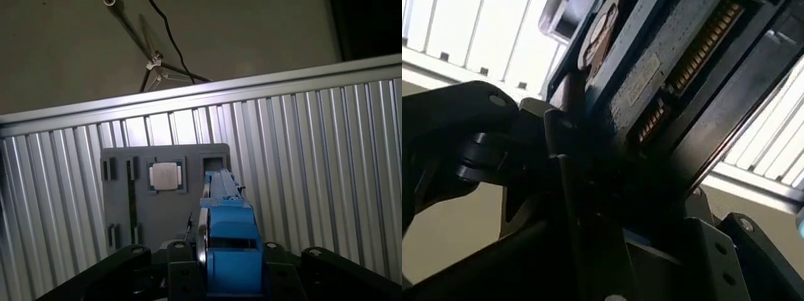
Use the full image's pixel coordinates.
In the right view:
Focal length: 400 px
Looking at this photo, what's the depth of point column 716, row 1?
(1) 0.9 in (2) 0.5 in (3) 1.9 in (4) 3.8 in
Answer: 4
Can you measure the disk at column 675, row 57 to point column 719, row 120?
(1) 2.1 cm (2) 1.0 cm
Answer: 1
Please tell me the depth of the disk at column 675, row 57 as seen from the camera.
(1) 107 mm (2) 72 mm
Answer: 1
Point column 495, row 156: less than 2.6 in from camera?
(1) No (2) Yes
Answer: 1
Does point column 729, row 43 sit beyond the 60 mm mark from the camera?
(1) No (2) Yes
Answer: 2
